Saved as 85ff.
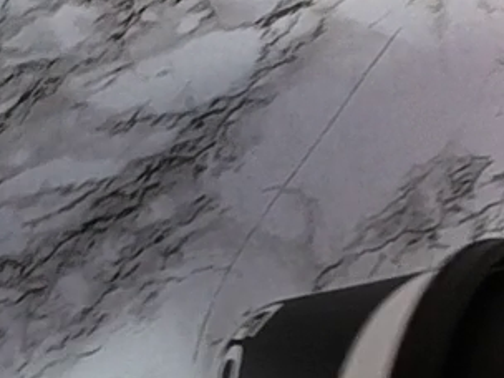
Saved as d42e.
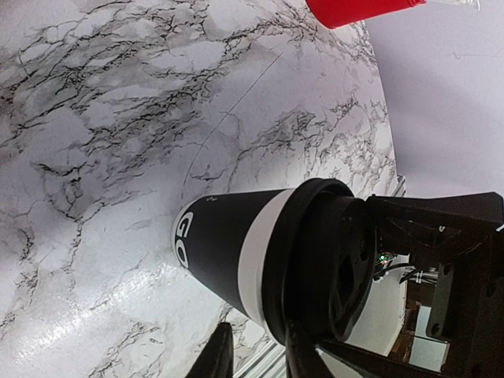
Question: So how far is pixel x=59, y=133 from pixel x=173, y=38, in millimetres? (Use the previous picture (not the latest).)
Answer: approx. 57 millimetres

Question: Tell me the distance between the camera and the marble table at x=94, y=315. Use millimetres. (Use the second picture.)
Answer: approx. 146 millimetres

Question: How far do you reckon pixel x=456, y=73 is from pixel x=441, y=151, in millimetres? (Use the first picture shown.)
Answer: approx. 50 millimetres

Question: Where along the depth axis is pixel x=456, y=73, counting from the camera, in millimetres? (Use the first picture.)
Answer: approx. 283 millimetres

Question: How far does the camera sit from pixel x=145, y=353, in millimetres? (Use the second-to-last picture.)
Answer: approx. 181 millimetres

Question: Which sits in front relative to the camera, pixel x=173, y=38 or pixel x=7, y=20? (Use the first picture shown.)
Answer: pixel x=7, y=20

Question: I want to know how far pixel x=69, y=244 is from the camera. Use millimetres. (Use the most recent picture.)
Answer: approx. 137 millimetres

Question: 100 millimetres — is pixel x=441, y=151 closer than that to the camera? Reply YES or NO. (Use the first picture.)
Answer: NO

